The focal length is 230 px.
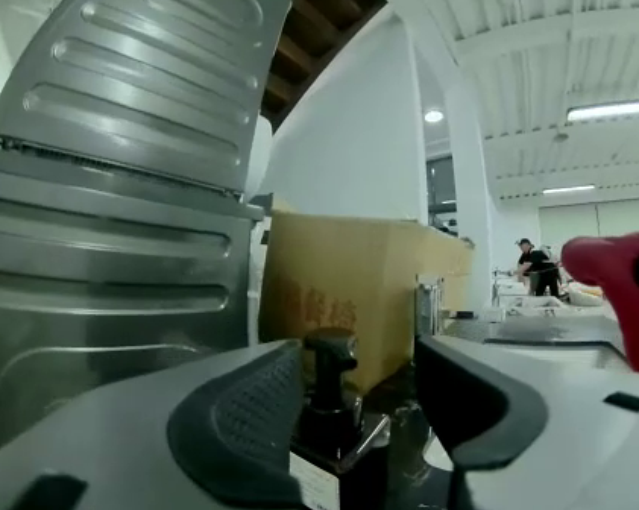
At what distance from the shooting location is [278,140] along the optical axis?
71.05 inches

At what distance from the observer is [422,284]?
0.37 metres

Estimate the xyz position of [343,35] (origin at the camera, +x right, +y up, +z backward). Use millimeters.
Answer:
(109, 1521, -1174)

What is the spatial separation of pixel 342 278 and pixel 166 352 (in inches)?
14.50

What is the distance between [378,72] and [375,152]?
0.60m

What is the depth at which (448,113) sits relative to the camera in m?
1.58

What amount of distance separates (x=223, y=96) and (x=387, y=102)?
1085 millimetres

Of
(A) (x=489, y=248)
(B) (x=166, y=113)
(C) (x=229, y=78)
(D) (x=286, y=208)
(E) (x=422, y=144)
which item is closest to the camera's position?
(B) (x=166, y=113)

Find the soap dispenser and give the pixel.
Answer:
[328,421]

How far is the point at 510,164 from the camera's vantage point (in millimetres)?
3145

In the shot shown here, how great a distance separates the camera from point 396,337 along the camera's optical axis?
17.48 inches

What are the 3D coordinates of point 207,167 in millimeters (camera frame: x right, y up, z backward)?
(-206, 151, -382)

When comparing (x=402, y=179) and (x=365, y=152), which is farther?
(x=365, y=152)

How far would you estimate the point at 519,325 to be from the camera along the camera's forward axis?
54.1 cm

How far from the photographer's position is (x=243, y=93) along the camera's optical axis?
16.36 inches

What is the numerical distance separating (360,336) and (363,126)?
1205mm

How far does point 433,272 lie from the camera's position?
450 mm

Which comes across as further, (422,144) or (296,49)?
(296,49)
